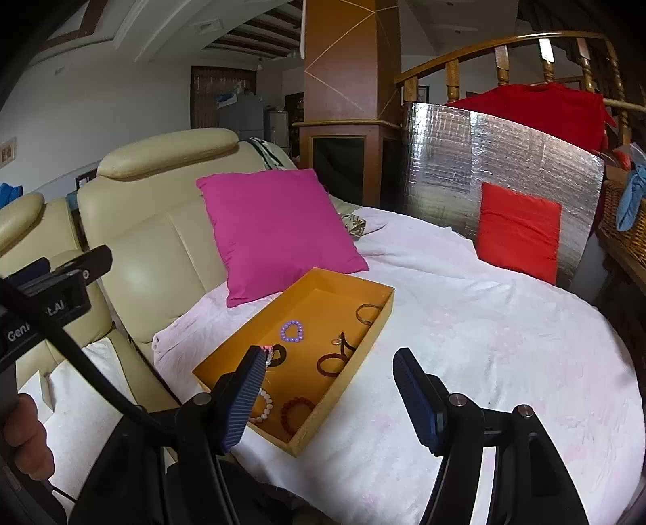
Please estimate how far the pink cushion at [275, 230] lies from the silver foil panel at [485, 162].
I get 96.7 cm.
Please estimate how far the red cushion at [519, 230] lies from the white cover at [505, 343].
I get 63.1 cm.
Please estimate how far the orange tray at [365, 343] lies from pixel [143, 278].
I get 53.1 cm.
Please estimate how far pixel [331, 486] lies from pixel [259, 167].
I get 101.6 cm.
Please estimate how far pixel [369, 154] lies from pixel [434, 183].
I get 35.7 cm.
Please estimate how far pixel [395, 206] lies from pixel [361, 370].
I get 103.0 cm.
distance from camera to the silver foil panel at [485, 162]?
84.5 cm.
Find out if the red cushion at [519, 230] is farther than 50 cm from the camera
Yes.
